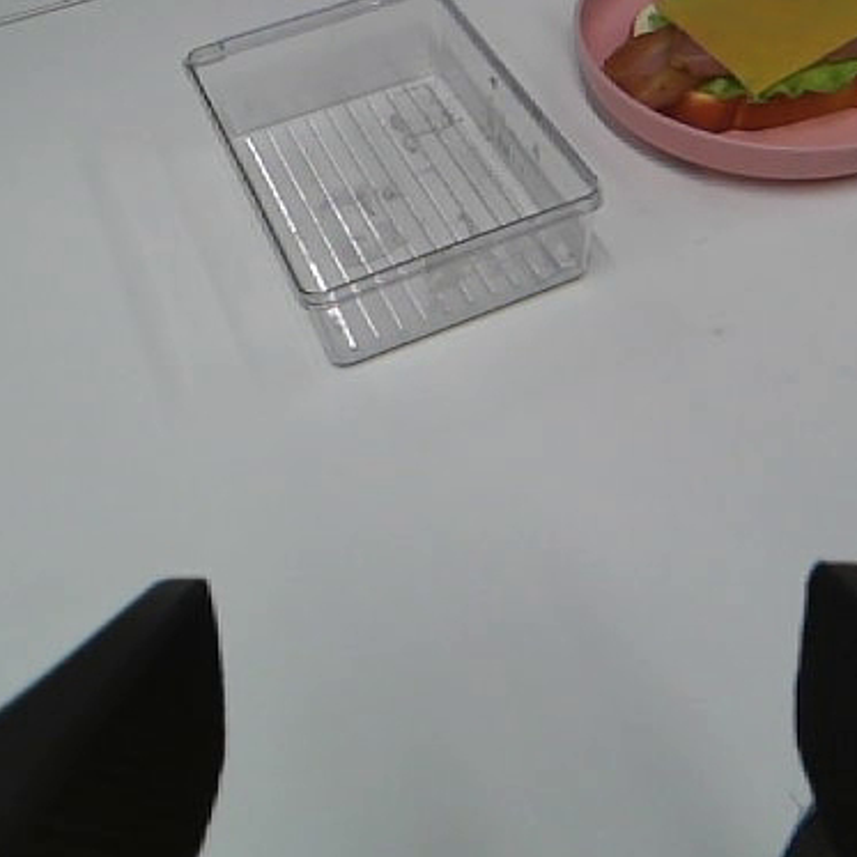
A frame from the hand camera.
Question: Compute the distance along the gripper's forward axis from the finger tips to the tray at (421, 196). [centimetres]
Answer: 43.3cm

Question: How much lateral travel brings the tool tip in line with the tray at (421, 196)? [centimetres]
Answer: 3.2cm left

